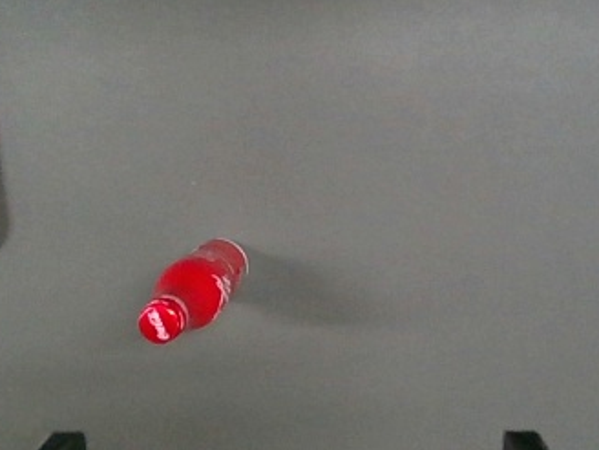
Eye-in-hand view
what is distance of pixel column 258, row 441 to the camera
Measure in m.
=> 0.655 m
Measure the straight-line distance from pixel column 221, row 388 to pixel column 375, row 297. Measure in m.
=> 0.159 m
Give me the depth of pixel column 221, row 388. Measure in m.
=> 0.649 m
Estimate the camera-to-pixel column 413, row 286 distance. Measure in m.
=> 0.621 m
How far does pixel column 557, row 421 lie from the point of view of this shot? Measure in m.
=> 0.641 m
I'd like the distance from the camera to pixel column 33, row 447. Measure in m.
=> 0.701 m
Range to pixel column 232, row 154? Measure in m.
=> 0.617 m
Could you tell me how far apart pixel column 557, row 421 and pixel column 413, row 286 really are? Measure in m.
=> 0.180 m
